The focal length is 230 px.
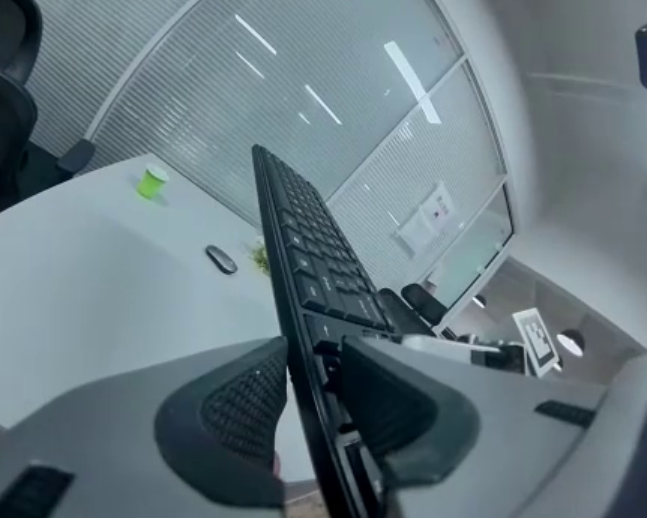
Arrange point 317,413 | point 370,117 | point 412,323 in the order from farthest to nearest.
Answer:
point 412,323 > point 370,117 > point 317,413

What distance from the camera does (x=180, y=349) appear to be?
29.5 centimetres

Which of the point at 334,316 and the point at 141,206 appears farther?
the point at 141,206

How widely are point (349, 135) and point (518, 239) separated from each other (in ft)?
7.091

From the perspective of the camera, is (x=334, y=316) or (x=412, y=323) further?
(x=412, y=323)

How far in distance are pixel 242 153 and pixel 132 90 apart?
53.1 cm

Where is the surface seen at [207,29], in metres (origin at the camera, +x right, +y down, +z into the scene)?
(-0.439, -0.867, 0.541)

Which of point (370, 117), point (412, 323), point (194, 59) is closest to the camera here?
point (194, 59)

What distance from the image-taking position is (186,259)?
0.463 m

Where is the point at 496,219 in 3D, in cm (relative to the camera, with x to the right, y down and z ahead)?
(156.1, -31.1, 176.2)

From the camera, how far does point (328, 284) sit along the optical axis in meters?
0.143

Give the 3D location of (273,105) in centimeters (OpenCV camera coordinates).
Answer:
(-20.0, -62.4, 78.5)

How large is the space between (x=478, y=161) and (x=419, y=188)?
54.6 cm

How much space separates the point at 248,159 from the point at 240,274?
0.538m

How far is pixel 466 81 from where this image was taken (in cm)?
97.2

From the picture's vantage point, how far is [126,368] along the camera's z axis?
0.683ft

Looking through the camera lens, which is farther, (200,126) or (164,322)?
(200,126)

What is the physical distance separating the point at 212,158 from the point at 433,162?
1169 mm

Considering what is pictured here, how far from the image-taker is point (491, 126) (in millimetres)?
1175

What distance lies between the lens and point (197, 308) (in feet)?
1.263

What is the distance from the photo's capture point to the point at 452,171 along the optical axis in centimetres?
125.6

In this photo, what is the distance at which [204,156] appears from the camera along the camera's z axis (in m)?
0.800

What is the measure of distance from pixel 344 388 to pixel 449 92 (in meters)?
1.487
